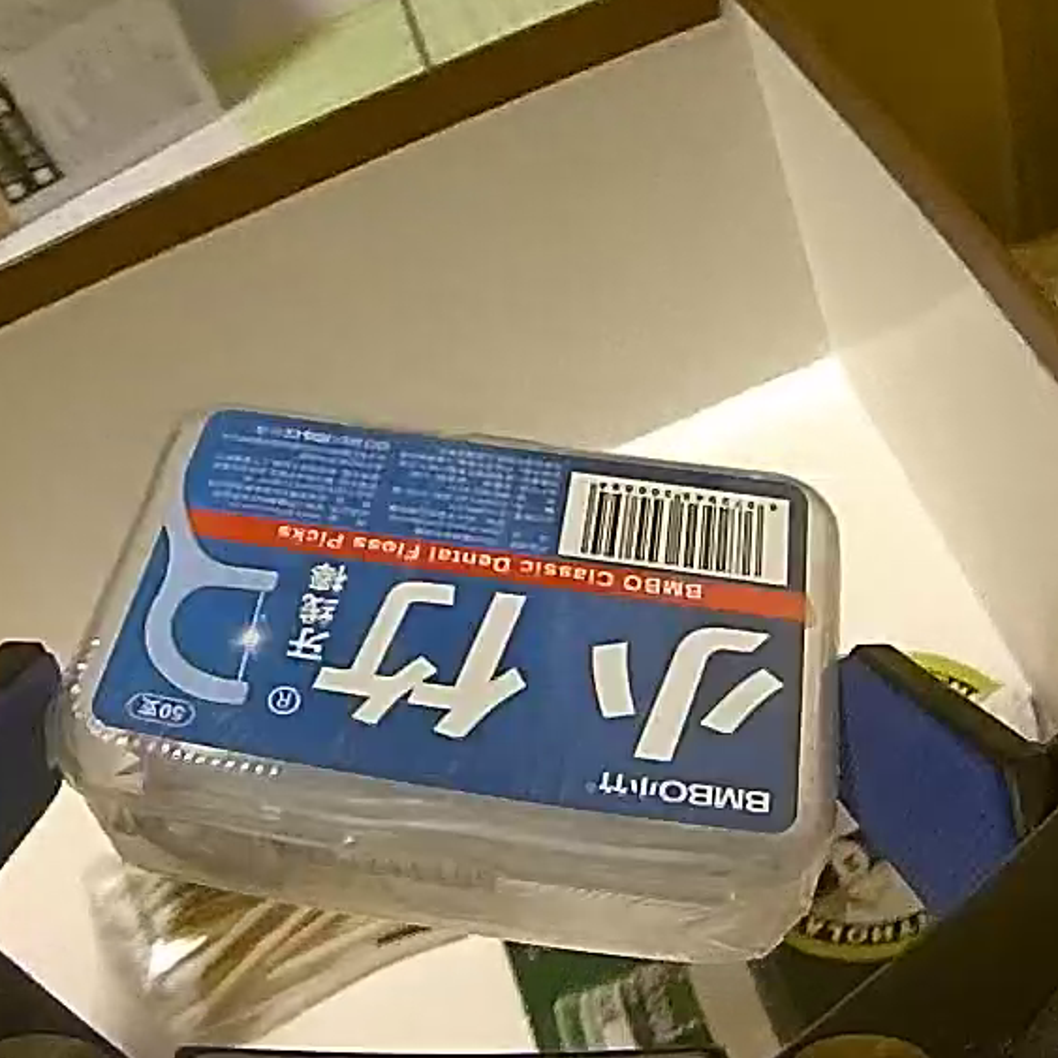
What is the true length of the blue dental floss pick box, not its size in pixels?
It comes to about 72 mm.
Depth estimate for the blue dental floss pick box, please.
I'd say 128 mm.
